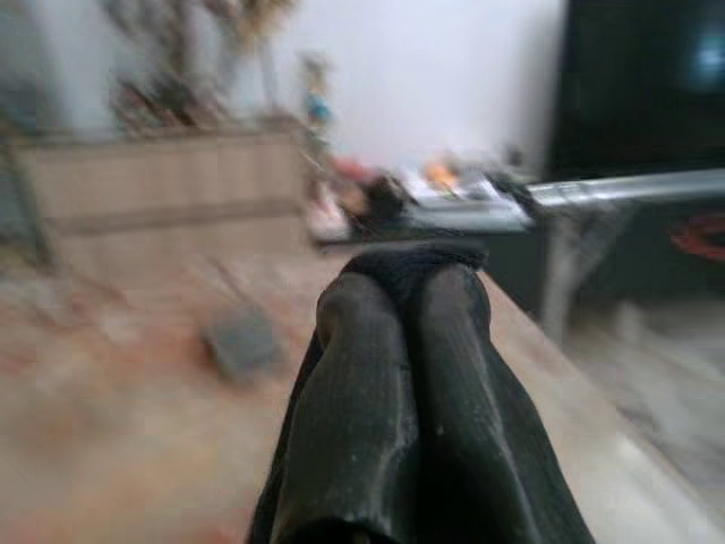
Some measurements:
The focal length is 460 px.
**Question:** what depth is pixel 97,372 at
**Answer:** 43.0 cm

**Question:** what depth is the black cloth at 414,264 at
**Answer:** 9.8 cm

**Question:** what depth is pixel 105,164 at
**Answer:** 91.8 cm

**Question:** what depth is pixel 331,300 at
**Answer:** 8.8 cm

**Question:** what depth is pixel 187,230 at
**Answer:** 100.7 cm

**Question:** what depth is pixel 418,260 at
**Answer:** 10.0 cm

